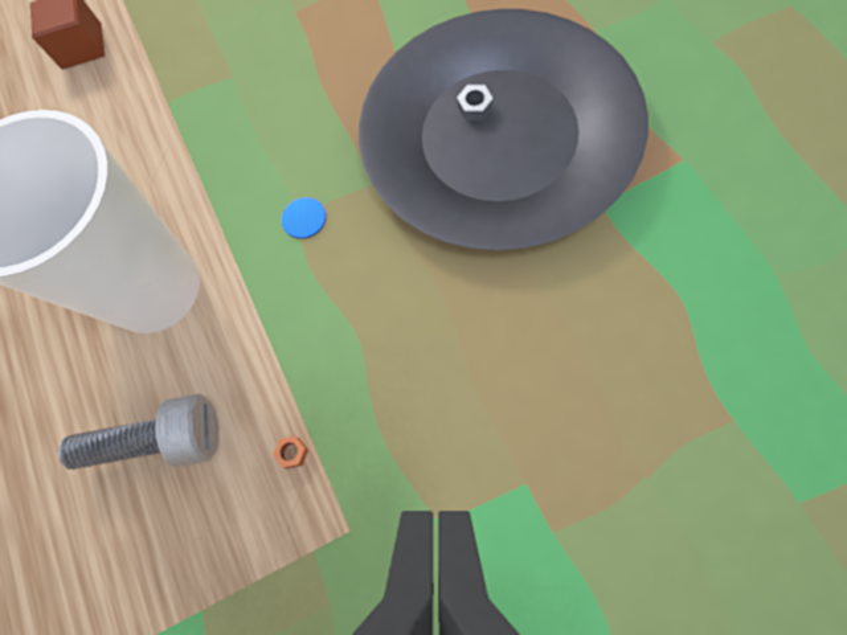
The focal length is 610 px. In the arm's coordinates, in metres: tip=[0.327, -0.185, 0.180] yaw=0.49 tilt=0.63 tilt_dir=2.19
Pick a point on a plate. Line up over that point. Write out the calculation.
Plate: at (523, 147)
Going straight down, the gripper lands at: (461, 542)
Gap right in the image ~ 0.035 m
Gap up in the image ~ 0.193 m
Image right, in the arm's axes = (cos(yaw), sin(yaw)) = (cos(0.49), sin(0.49)) = (0.882, 0.471)
Image up, in the arm's axes = (-sin(yaw), cos(yaw)) = (-0.471, 0.882)
Move = gap right * image right + gap up * image up = 0.035 * (0.882, 0.471) + 0.193 * (-0.471, 0.882) = (-0.060, 0.187) m
New position = tip + move = (0.327, -0.185) + (-0.060, 0.187) = (0.267, 0.002) m
Length of the move = sqrt((-0.060)**2 + 0.187**2) = 0.196 m
Already lined up (within 0.02 m)? 0.196 >= 0.02, so no
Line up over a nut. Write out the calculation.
Nut: at (282, 449)
Going straight down, the gripper lands at: (461, 542)
Gap right in the image ~ -0.081 m
Gap up in the image ~ 0.040 m
Image right, in the arm's axes = (cos(yaw), sin(yaw)) = (cos(0.49), sin(0.49)) = (0.882, 0.471)
Image up, in the arm's axes = (-sin(yaw), cos(yaw)) = (-0.471, 0.882)
Move = gap right * image right + gap up * image up = -0.081 * (0.882, 0.471) + 0.040 * (-0.471, 0.882) = (-0.090, -0.003) m
New position = tip + move = (0.327, -0.185) + (-0.090, -0.003) = (0.237, -0.188) m
Length of the move = sqrt((-0.090)**2 + (-0.003)**2) = 0.090 m
Already lined up (within 0.02 m)? 0.090 >= 0.02, so no
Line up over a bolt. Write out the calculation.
Bolt: at (172, 433)
Going straight down, the gripper lands at: (461, 542)
Gap right in the image ~ -0.121 m
Gap up in the image ~ 0.044 m
Image right, in the arm's axes = (cos(yaw), sin(yaw)) = (cos(0.49), sin(0.49)) = (0.882, 0.471)
Image up, in the arm's axes = (-sin(yaw), cos(yaw)) = (-0.471, 0.882)
Move = gap right * image right + gap up * image up = -0.121 * (0.882, 0.471) + 0.044 * (-0.471, 0.882) = (-0.127, -0.018) m
New position = tip + move = (0.327, -0.185) + (-0.127, -0.018) = (0.200, -0.203) m
Length of the move = sqrt((-0.127)**2 + (-0.018)**2) = 0.128 m
Already lined up (within 0.02 m)? 0.128 >= 0.02, so no
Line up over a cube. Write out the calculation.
Cube: at (66, 32)
Going straight down, the gripper lands at: (461, 542)
Gap right in the image ~ -0.223 m
Gap up in the image ~ 0.277 m
Image right, in the arm's axes = (cos(yaw), sin(yaw)) = (cos(0.49), sin(0.49)) = (0.882, 0.471)
Image up, in the arm's axes = (-sin(yaw), cos(yaw)) = (-0.471, 0.882)
Move = gap right * image right + gap up * image up = -0.223 * (0.882, 0.471) + 0.277 * (-0.471, 0.882) = (-0.327, 0.139) m
New position = tip + move = (0.327, -0.185) + (-0.327, 0.139) = (0.000, -0.046) m
Length of the move = sqrt((-0.327)**2 + 0.139**2) = 0.355 m
Already lined up (within 0.02 m)? 0.355 >= 0.02, so no
